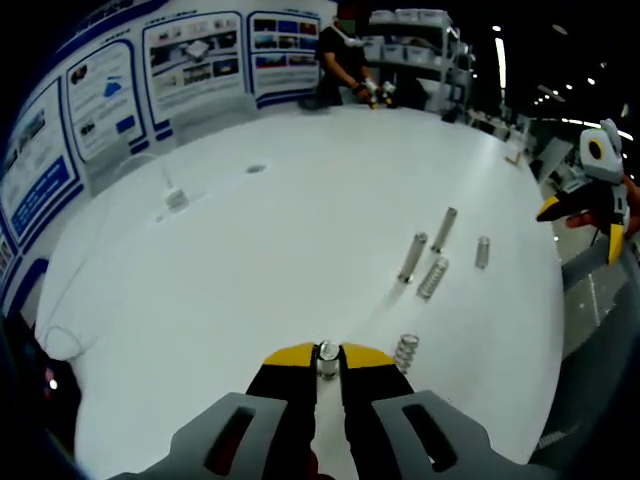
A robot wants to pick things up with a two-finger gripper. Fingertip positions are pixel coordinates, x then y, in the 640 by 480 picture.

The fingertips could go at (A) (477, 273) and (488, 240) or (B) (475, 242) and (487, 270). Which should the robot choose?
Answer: A

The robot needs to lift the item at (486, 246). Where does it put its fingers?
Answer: [[469, 247], [492, 259]]

